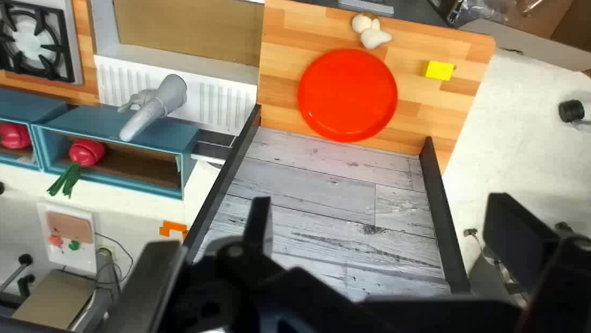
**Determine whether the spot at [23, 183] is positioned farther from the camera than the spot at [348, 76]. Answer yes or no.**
Yes

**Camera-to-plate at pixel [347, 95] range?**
0.733 metres

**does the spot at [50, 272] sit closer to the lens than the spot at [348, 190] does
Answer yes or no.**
No

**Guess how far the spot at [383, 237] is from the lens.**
0.572 metres

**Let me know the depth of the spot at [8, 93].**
0.886 metres

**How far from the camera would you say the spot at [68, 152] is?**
0.918 metres

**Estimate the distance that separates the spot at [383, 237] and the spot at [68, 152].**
0.742 metres

